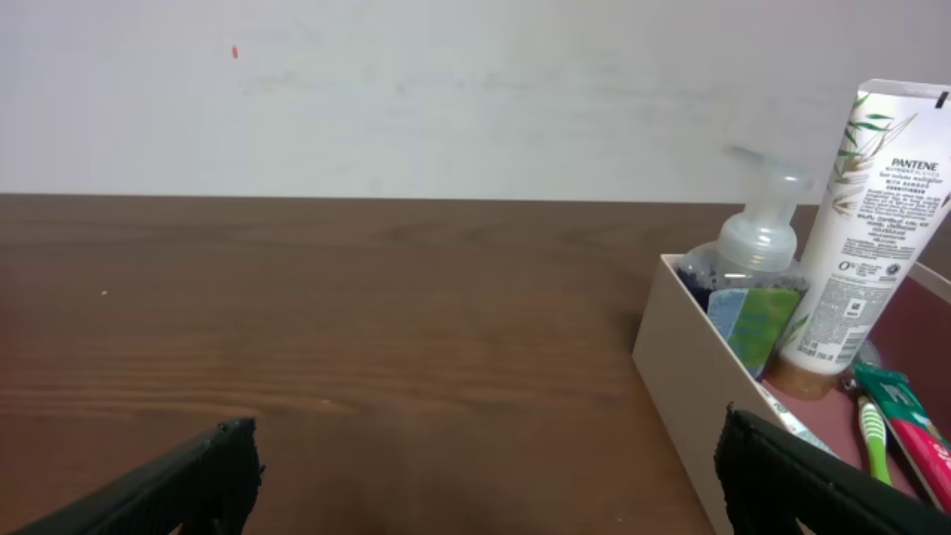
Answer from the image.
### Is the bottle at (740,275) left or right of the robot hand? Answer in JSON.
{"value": "right"}

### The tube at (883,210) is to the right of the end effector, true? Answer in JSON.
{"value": true}

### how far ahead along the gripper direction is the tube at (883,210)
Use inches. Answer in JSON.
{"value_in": 7.5}

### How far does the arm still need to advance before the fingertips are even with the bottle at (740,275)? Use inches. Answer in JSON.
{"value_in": 7.4}

